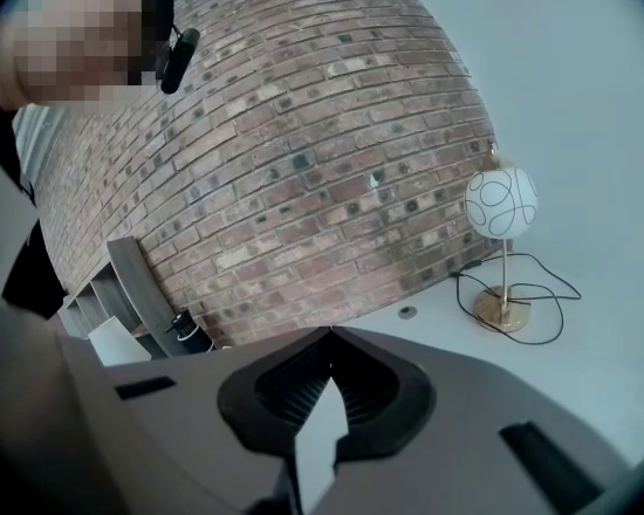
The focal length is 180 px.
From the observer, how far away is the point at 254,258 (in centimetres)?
52.8

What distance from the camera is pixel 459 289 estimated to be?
0.480 m

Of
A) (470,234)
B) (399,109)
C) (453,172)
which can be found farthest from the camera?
(470,234)

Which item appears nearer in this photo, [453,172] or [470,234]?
[453,172]

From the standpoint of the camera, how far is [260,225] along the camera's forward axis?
498 mm

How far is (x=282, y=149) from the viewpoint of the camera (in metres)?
0.432

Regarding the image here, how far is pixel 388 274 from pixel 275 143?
518 millimetres

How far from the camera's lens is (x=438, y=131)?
40.7cm

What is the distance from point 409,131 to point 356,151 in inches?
7.04

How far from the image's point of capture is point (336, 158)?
44.2cm

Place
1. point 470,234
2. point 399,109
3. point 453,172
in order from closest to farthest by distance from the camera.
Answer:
point 399,109 → point 453,172 → point 470,234

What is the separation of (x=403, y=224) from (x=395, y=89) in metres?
0.420

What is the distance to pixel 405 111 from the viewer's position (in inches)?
15.43

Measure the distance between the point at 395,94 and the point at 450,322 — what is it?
26.53 inches

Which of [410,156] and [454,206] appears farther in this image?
[454,206]

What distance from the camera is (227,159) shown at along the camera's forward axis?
1.435ft

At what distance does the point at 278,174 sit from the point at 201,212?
0.882 ft

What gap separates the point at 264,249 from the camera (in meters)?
0.521

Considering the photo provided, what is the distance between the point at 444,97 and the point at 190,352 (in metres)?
1.204

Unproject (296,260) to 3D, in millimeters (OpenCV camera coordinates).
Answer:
(-75, 9, 531)

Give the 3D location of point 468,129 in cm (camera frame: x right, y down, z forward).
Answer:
(49.5, -42.2, 39.6)

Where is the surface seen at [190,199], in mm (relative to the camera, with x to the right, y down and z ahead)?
(-417, -173, 470)
